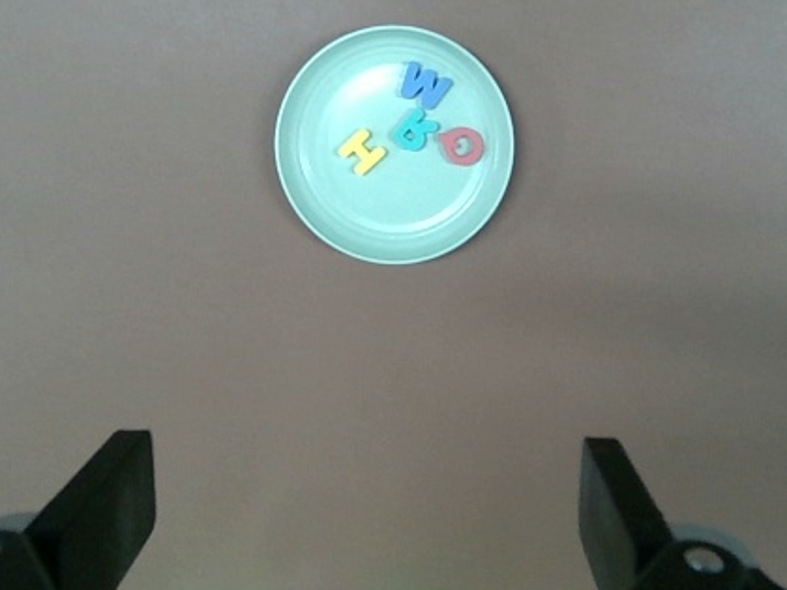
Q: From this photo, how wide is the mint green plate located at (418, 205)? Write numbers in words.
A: twenty centimetres
